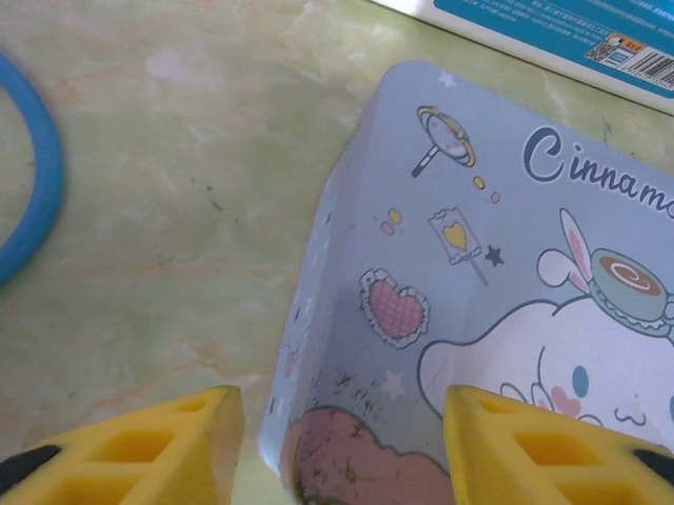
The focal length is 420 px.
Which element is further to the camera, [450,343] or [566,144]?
[566,144]

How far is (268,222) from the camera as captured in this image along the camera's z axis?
17.5 cm

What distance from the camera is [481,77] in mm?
246

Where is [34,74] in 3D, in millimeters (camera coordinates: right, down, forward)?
(-119, -70, 162)

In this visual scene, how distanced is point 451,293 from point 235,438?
63 millimetres

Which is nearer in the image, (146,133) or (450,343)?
(450,343)

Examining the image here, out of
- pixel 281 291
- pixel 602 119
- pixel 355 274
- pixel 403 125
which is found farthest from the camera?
pixel 602 119

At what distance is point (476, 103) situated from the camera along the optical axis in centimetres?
13.5

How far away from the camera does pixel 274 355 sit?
0.159m

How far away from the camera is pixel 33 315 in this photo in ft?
0.450

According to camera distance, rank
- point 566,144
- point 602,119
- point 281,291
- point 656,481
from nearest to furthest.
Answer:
1. point 656,481
2. point 566,144
3. point 281,291
4. point 602,119

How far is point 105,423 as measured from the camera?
2.82 inches

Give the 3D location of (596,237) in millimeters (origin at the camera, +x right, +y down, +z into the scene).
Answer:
(87, -5, 137)

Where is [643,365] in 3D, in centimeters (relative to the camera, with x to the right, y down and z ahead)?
(9.8, 3.6, 13.0)

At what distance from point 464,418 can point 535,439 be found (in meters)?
0.013

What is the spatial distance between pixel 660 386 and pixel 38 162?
224 millimetres

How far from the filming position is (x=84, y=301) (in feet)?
0.471

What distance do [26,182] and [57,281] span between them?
39 mm

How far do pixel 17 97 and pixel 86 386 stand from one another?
0.108 meters

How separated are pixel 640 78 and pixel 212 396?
310 mm

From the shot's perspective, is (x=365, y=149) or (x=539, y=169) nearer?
(x=365, y=149)

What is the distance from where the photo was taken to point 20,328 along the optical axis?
0.443ft

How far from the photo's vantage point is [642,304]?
0.136 m
